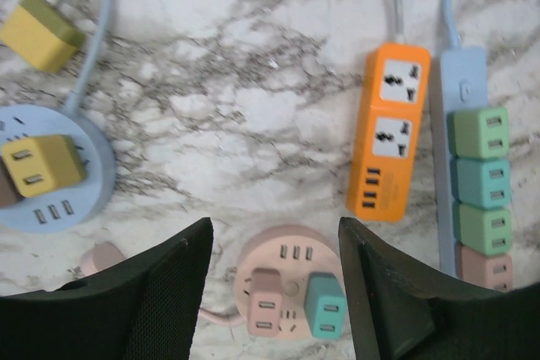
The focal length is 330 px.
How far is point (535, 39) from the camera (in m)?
0.32
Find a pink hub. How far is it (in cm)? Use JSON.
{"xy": [289, 259], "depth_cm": 30.3}
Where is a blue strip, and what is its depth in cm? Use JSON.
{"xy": [463, 79], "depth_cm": 29.2}
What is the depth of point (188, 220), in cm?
31.6
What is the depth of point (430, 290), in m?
0.07
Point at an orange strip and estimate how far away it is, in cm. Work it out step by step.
Pixel: (383, 195)
Edges: (374, 220), (401, 44)
Size in pixels = sqrt((401 - 374)**2 + (220 - 44)**2) = 178 px
Real size ~ 15.7 cm
Distance from the camera = focal length * real size / size in pixels = 330 * 15.7 / 178 = 29.1 cm
